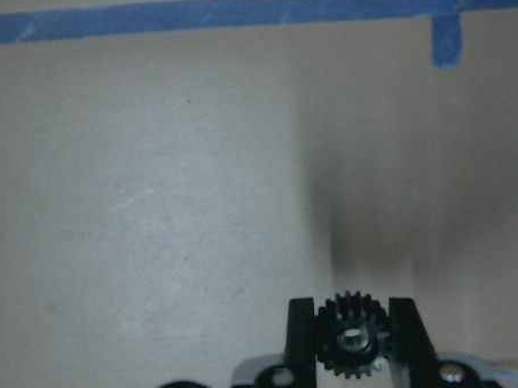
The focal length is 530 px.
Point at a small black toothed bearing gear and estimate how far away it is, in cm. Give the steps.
Pixel: (353, 329)
Edge pixels: (354, 294), (354, 374)
Apparent span = 374 − 294 = 80 px
Real span ≈ 2.1 cm
Distance from the camera = focal length × real span / apparent span = 530 × 2.1 / 80 = 13.9 cm
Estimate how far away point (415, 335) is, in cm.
13.3
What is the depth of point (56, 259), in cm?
18.6
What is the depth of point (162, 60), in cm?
17.6
